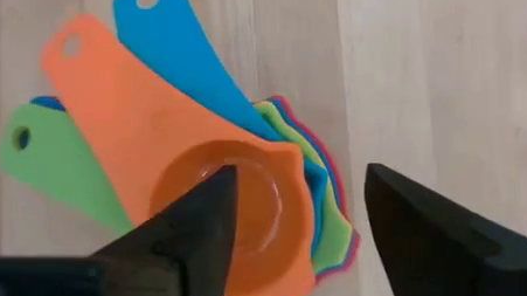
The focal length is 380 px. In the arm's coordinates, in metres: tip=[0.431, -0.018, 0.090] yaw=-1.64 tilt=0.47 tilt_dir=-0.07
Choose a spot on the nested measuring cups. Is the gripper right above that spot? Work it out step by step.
Nested measuring cups: at (264, 208)
Where the gripper would land: (292, 173)
Offset right in the image: about -0.009 m
Offset up in the image: about -0.013 m
Image right, in the arm's axes = (cos(yaw), sin(yaw)) = (cos(-1.64), sin(-1.64)) = (-0.069, -0.998)
Image up, in the arm's axes = (-sin(yaw), cos(yaw)) = (0.998, -0.069)
Move = offset right * image right + offset up * image up = -0.009 * (-0.069, -0.998) + (-0.013) * (0.998, -0.069) = (-0.012, 0.010) m
Target = tip + move = (0.431, -0.018) + (-0.012, 0.010) = (0.419, -0.008) m
Distance to move = sqrt((-0.012)^2 + 0.010^2) = 0.016 m
Lined up (within 0.02 m)? 0.016 < 0.02, so yes
